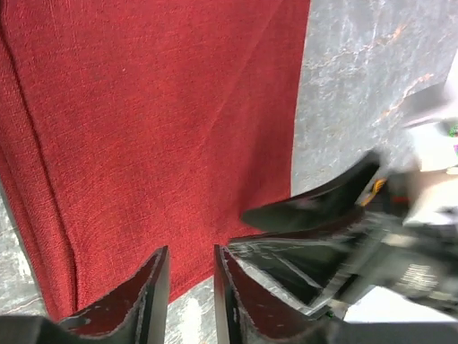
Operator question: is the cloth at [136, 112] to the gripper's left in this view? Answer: Yes.
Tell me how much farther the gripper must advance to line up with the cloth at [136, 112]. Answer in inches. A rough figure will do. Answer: 4 in.
